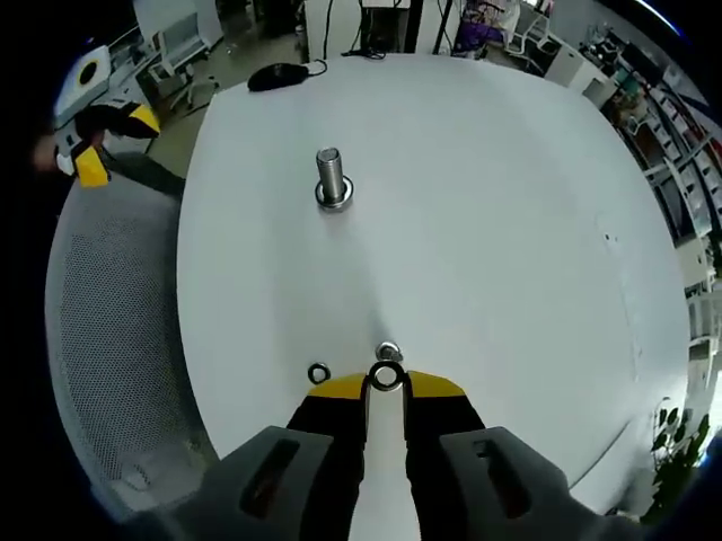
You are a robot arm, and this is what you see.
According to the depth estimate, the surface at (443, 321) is 202 mm from the camera.
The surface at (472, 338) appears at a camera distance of 199 mm.
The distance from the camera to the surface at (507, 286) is 215 mm.
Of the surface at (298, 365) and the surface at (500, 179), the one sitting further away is the surface at (500, 179).
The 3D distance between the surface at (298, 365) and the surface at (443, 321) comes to 133 mm.
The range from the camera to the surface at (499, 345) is 198 mm.
